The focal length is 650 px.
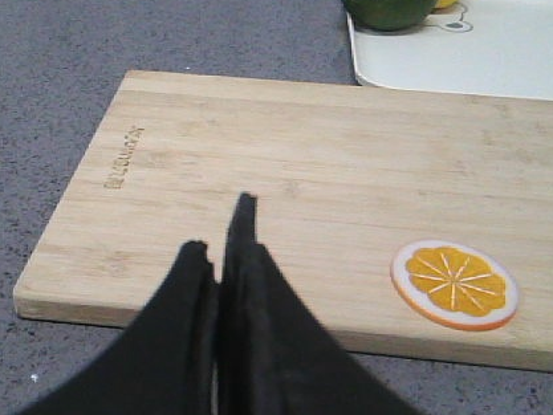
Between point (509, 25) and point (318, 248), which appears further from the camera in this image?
point (509, 25)

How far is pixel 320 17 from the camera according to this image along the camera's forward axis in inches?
25.41

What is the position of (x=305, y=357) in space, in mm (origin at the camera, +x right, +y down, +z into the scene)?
(3, 18, 83)

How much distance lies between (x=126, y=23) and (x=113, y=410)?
0.58 meters

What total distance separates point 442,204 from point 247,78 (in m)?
0.18

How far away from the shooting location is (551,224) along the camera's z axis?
0.38 metres

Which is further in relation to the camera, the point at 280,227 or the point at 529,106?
the point at 529,106

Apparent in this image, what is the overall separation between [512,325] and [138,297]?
0.17 m

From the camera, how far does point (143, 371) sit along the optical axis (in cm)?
7.6

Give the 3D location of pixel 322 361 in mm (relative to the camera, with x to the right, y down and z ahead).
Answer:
(6, 19, 83)

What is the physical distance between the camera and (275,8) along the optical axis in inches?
25.92

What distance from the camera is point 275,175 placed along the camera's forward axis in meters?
0.39

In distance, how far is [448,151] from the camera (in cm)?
42.7

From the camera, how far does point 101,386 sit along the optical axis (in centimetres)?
7.3

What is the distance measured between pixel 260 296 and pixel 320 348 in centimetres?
1.5

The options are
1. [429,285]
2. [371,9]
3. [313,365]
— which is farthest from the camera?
[371,9]

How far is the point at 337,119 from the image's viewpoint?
44.9cm

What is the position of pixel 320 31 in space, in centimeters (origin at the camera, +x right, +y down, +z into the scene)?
(4.2, -16.9, 61.7)

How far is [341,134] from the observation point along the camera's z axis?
434 mm

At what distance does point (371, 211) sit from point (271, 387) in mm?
299

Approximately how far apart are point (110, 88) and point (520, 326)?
0.34 metres

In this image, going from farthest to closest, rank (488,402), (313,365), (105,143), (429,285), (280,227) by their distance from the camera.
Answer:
(105,143)
(280,227)
(429,285)
(488,402)
(313,365)

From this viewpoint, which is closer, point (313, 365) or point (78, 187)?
point (313, 365)
